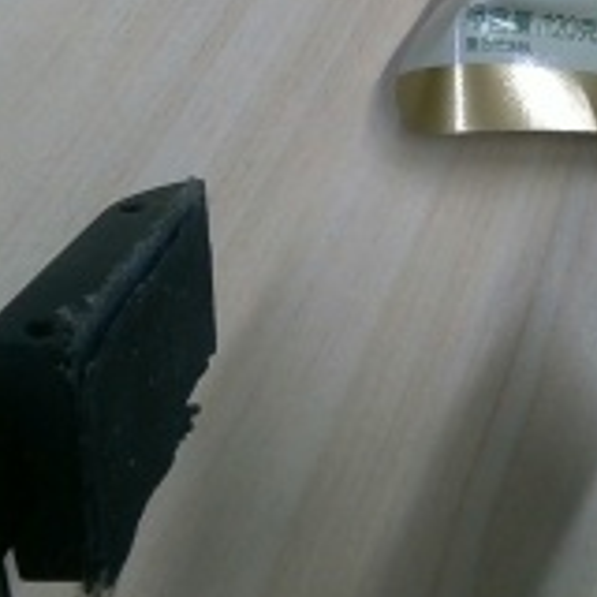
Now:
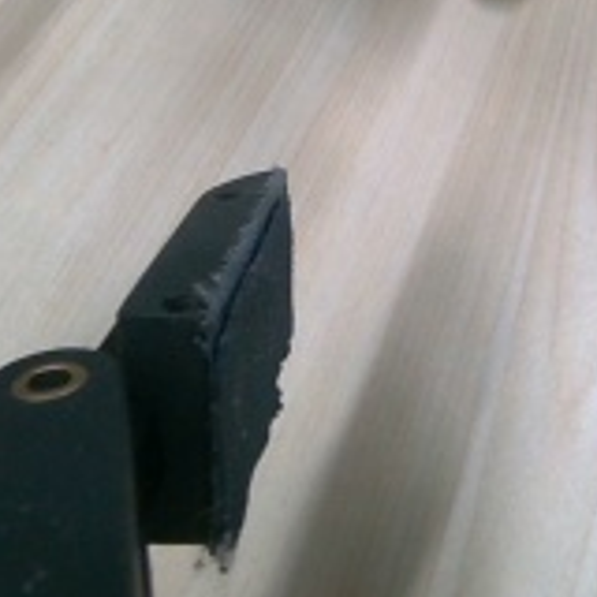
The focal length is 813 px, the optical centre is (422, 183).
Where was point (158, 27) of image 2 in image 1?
out of view
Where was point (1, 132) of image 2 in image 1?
out of view
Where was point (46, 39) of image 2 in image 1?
out of view
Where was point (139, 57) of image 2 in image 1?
out of view
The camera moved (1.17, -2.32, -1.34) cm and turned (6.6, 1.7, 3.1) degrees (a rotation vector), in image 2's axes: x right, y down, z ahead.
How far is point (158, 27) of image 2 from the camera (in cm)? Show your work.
In image 1: out of view, so can't triangulate
Estimated depth ≈ 17.5 cm
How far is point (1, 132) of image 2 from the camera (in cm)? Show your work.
In image 1: out of view, so can't triangulate
Estimated depth ≈ 15.7 cm
